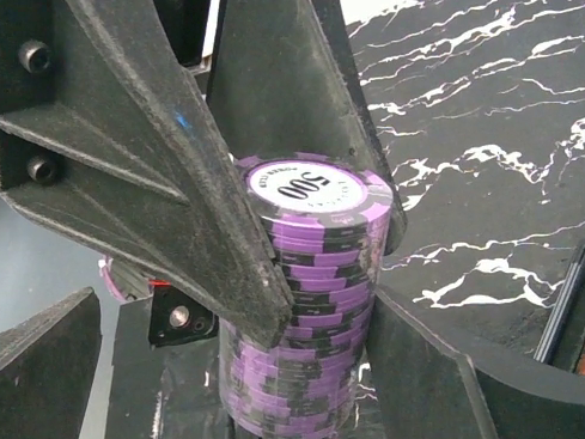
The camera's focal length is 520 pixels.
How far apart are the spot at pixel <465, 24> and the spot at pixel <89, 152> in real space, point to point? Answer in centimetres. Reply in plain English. Approximately 51.6 cm.
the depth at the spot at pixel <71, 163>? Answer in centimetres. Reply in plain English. Approximately 12.6 cm.
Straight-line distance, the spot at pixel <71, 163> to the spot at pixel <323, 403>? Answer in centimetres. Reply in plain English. Roughly 8.9 cm.
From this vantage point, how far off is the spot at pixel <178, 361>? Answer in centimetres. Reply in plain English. The spot at pixel <178, 361> sits about 44.9 cm away.
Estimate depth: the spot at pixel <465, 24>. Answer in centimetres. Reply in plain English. I'd say 54.3 cm.
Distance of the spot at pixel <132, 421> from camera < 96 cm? yes
